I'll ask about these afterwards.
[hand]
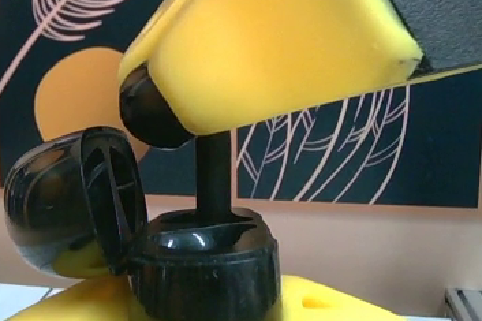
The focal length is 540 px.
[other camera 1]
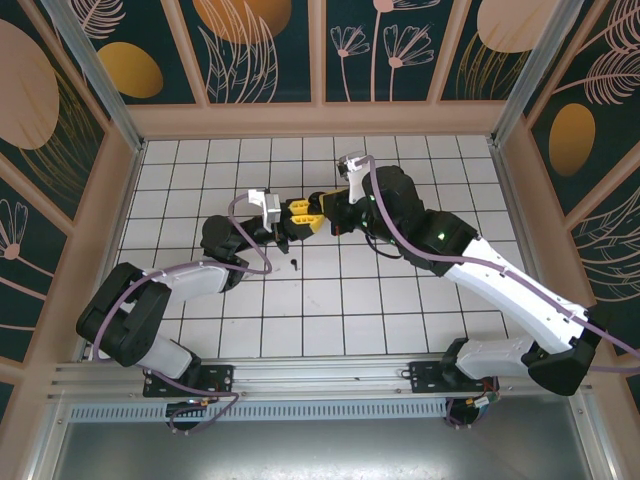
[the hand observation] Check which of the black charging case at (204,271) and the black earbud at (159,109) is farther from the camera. The black earbud.
